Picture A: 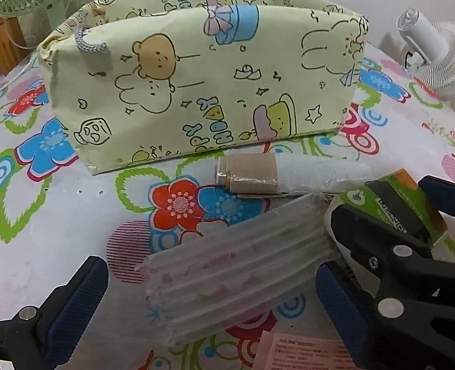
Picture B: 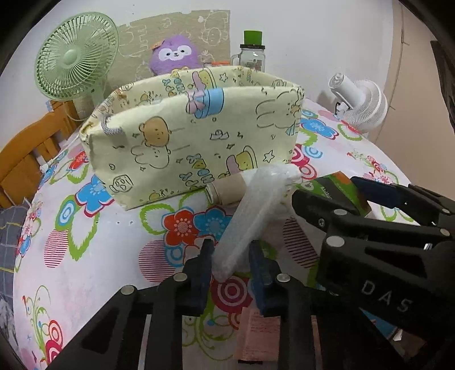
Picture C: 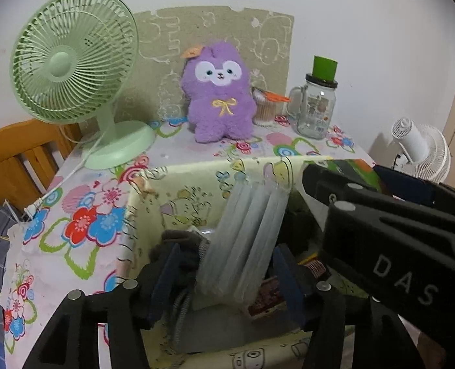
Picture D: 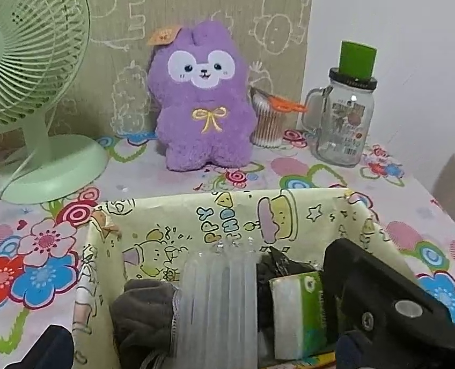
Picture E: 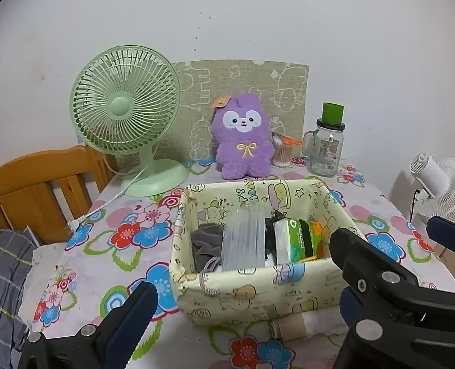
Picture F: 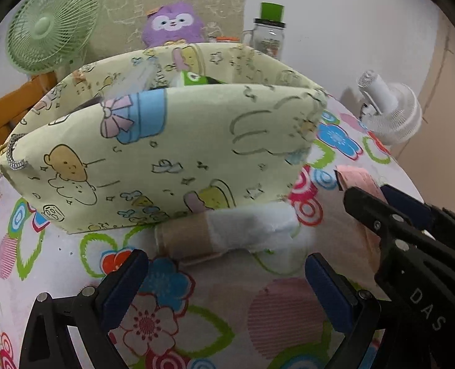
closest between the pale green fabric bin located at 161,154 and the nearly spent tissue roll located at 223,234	pale green fabric bin
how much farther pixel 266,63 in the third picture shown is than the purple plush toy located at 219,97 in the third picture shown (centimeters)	7.5
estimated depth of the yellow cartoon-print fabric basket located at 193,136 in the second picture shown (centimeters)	12.5
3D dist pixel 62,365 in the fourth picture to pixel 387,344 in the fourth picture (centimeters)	9.7
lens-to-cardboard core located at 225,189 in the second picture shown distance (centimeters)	15.5
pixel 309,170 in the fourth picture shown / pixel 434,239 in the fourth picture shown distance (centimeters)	20.4
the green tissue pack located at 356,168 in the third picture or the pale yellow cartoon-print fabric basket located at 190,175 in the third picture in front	green tissue pack
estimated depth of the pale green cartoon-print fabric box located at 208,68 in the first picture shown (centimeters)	12.3
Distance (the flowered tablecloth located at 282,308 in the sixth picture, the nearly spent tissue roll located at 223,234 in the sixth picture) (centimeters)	6.4
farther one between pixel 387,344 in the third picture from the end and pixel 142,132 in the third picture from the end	pixel 142,132 in the third picture from the end
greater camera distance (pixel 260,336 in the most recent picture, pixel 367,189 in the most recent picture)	pixel 367,189 in the most recent picture
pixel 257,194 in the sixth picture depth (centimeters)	13.4
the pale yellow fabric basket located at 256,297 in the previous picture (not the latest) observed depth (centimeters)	17.5
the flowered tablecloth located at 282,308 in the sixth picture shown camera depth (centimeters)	10.1
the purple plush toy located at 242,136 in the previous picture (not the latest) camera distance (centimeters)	50.4
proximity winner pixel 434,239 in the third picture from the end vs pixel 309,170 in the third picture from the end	pixel 434,239 in the third picture from the end
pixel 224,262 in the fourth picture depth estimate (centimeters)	19.5
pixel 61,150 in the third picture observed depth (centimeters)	40.6
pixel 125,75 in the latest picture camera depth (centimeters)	16.2
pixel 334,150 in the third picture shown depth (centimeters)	39.5
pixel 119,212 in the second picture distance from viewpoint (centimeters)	16.2
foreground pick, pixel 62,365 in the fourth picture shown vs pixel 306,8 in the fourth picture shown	pixel 62,365 in the fourth picture shown
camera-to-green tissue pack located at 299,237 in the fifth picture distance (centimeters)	24.9
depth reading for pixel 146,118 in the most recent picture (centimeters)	6.7
